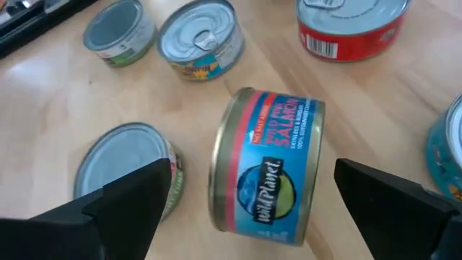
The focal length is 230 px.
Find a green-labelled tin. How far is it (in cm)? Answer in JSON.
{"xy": [119, 35], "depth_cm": 27.2}
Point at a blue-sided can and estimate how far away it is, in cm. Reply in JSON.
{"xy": [445, 132], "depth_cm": 12.7}
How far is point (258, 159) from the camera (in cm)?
9.8
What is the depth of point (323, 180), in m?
0.16
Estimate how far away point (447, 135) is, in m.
0.12
